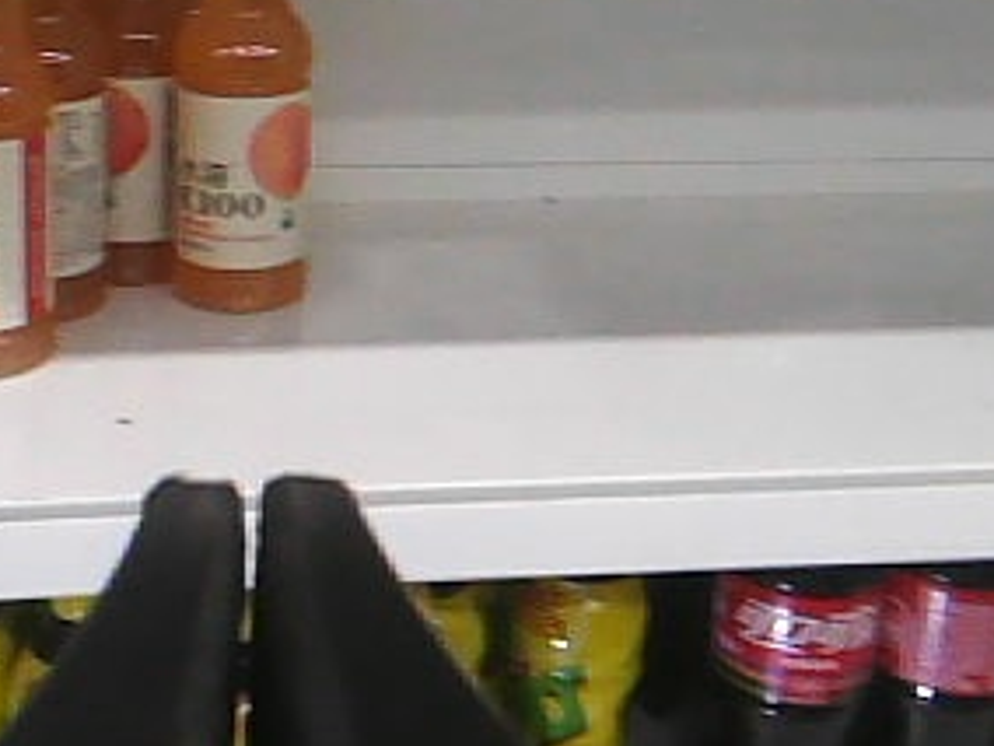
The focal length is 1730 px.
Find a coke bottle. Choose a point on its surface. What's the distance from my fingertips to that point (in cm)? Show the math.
Where the fingertips would meet: pixel (249, 607), depth ≈ 12.0 cm
Coke bottle: pixel (796, 632), depth ≈ 83.1 cm
Ahead = object depth - fingertip depth = 83.1 - 12.0 = 71.1 cm
Right of the fingertips ≈ 26.1 cm
Down from the fingertips ≈ 18.8 cm
Distance = sqrt(ahead^2 + right^2 + down^2) = sqrt(71.1^2 + 26.1^2 + 18.8^2) = 78.0 cm
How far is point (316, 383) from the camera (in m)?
0.73
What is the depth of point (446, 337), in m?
0.78
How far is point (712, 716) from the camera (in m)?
0.87
